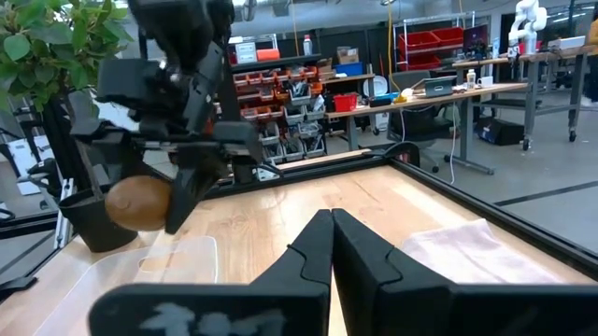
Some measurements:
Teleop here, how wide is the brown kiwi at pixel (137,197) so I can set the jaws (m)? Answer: 0.050 meters.
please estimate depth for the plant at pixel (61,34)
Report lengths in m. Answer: 0.378 meters.
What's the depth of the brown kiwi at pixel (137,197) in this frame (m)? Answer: 0.248 meters.
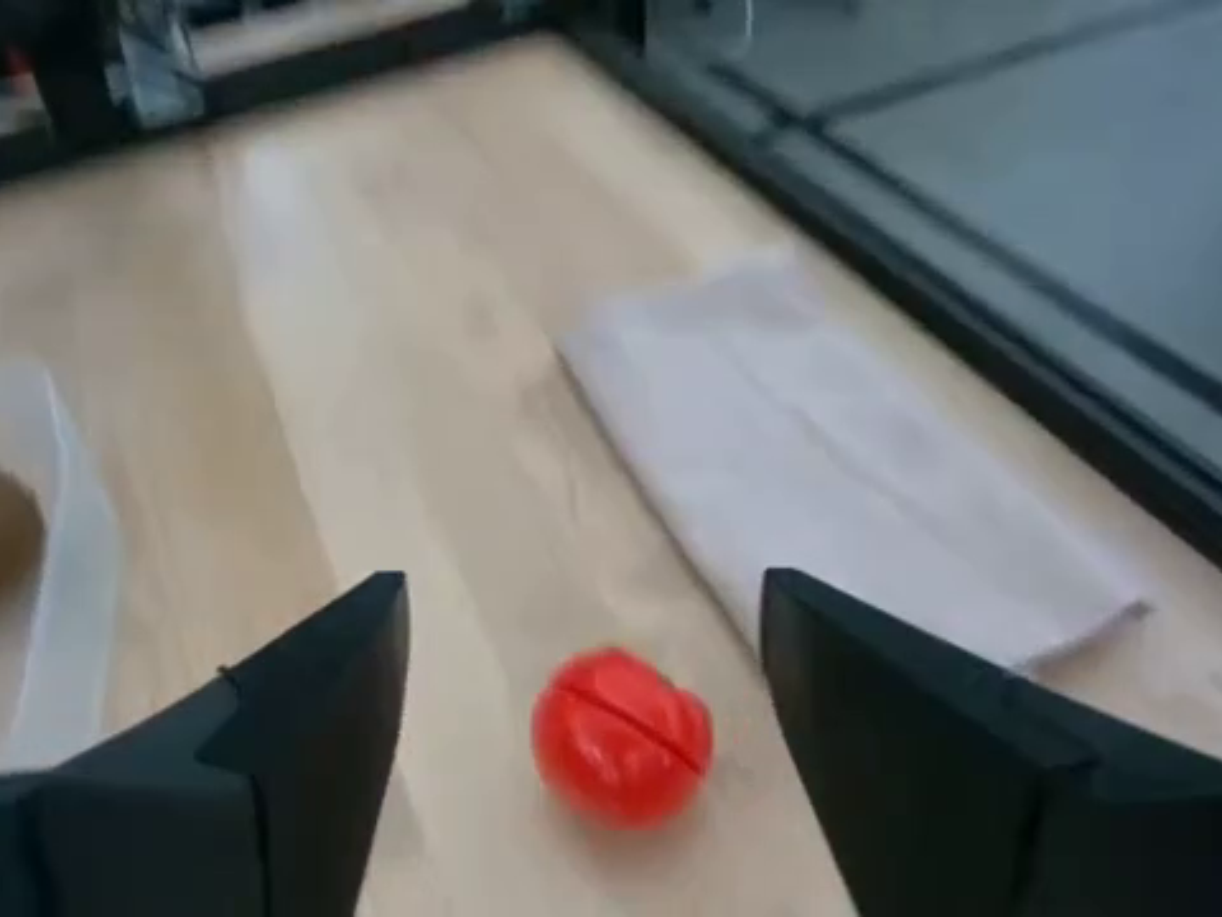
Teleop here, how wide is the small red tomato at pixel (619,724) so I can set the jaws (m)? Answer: 0.051 meters.
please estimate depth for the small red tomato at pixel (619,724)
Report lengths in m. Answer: 0.232 meters.
